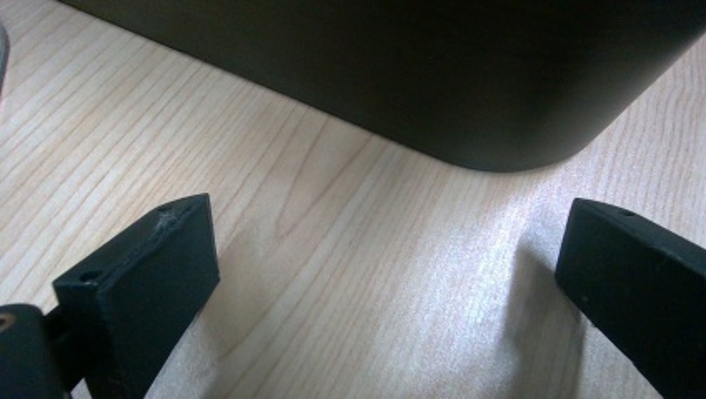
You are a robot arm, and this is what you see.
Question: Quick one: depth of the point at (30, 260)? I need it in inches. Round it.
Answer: Around 4 inches.

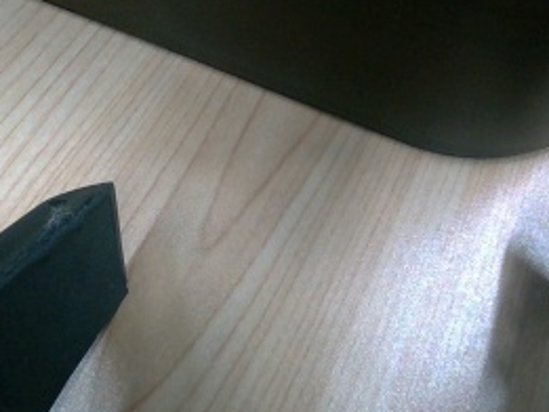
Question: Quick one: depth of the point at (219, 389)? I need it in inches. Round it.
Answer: Around 3 inches.

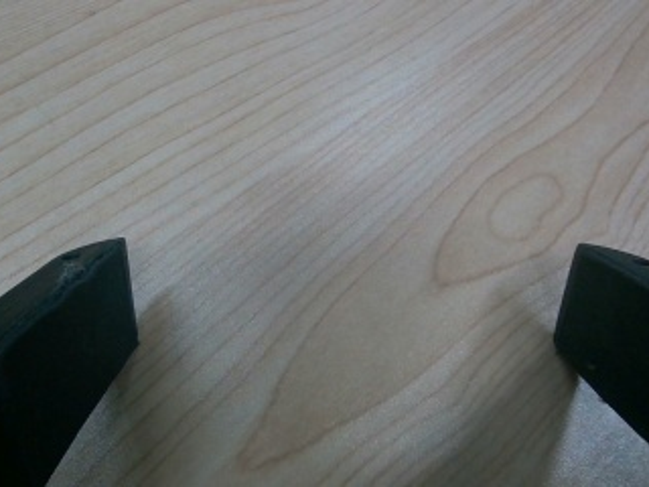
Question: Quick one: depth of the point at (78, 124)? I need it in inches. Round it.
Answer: Around 5 inches.

